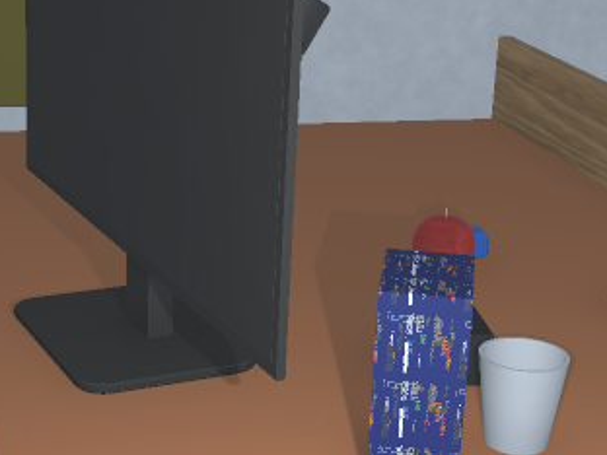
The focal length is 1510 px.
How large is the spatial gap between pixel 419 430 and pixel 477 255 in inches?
22.12

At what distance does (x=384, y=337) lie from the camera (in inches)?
43.62

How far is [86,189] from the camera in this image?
145.2 centimetres

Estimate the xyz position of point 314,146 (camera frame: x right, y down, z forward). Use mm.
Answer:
(15, -112, 2085)

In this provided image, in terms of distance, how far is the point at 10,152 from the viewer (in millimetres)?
1984

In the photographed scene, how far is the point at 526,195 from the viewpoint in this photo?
1909mm

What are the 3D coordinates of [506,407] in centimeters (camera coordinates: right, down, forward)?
(15.9, 14.1, 119.7)

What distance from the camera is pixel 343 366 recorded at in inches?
53.70

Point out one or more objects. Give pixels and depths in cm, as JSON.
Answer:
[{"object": "monitor", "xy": [164, 98], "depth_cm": 125.5}, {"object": "box", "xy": [421, 372], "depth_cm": 111.3}, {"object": "cup", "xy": [520, 391], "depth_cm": 118.8}]

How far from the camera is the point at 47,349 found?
1.348 m

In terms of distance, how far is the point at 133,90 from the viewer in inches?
51.80

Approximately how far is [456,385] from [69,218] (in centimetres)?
73.6

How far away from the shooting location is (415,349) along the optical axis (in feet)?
3.635

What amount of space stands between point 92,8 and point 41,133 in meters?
0.216
